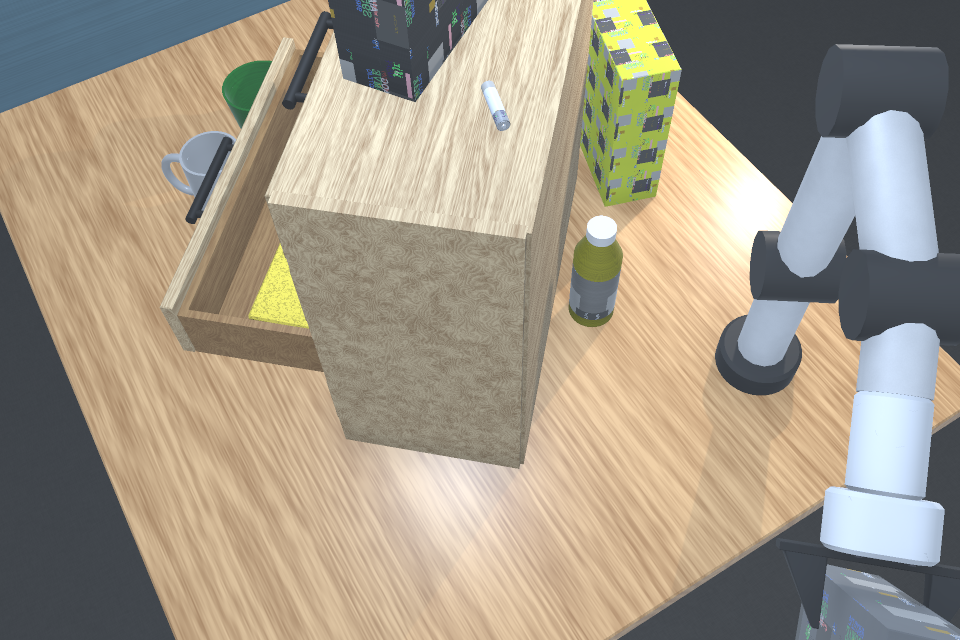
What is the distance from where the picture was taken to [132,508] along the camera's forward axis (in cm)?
94.2

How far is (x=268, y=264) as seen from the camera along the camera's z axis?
971mm

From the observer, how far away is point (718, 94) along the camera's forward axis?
254.7 cm

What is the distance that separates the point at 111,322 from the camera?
1.065 m

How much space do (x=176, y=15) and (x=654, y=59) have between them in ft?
2.522

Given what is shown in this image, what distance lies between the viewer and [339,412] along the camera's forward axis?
0.926 meters

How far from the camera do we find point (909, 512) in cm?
61.7

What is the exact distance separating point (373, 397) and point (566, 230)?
348mm

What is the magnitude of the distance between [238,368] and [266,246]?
14.4 cm

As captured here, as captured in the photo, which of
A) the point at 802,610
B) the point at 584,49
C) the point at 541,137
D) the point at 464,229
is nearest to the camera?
the point at 464,229

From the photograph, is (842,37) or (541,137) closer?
(541,137)

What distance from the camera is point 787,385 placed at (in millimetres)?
995

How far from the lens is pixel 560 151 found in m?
0.798

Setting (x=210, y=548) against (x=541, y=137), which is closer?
(x=541, y=137)

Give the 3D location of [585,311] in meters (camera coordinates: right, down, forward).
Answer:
(0.115, -0.009, 1.022)

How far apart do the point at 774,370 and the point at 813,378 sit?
63 millimetres

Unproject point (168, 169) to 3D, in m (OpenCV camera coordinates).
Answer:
(-0.368, -0.178, 1.107)
